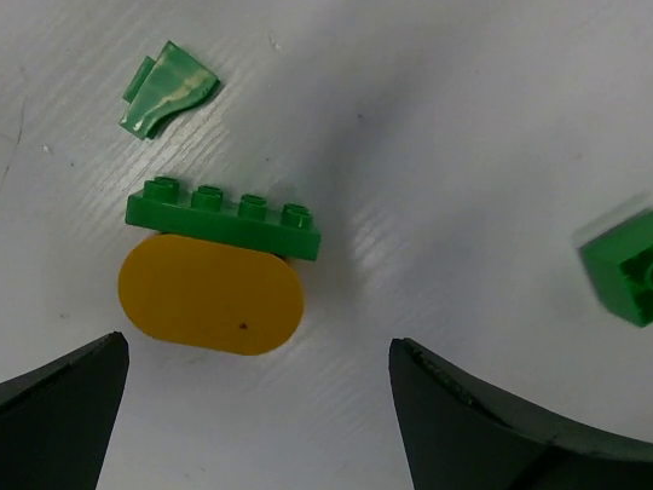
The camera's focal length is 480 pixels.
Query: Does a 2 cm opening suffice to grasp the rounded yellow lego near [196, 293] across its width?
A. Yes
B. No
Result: B.
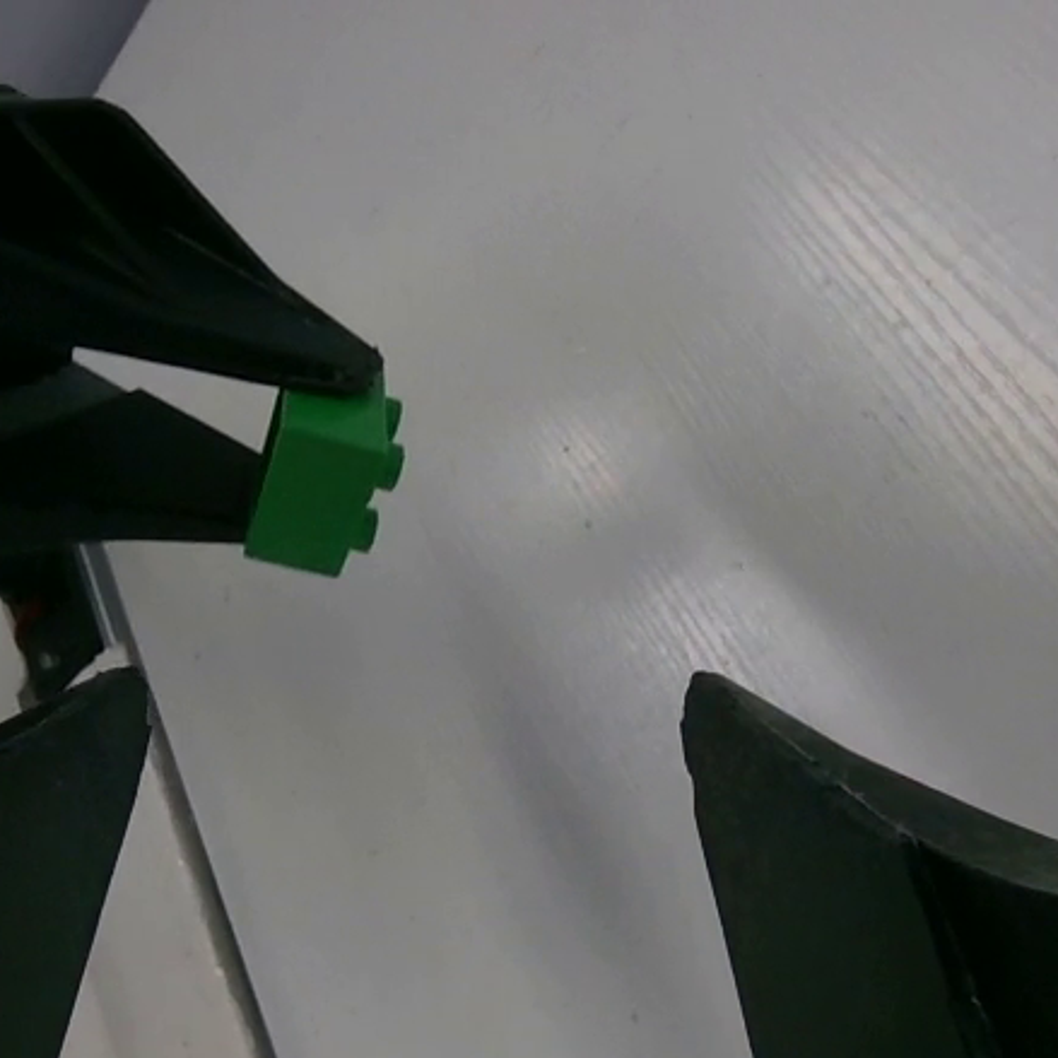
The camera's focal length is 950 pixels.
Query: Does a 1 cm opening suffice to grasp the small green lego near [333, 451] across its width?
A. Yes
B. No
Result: B.
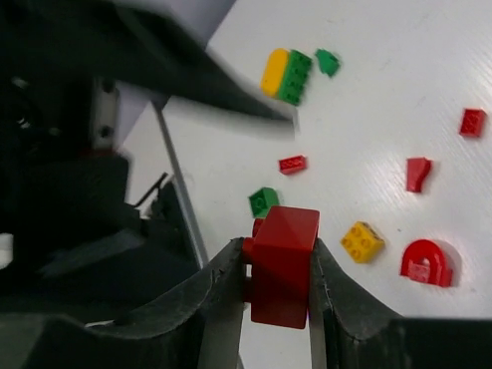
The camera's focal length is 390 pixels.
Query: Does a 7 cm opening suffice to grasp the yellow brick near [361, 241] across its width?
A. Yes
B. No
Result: A.
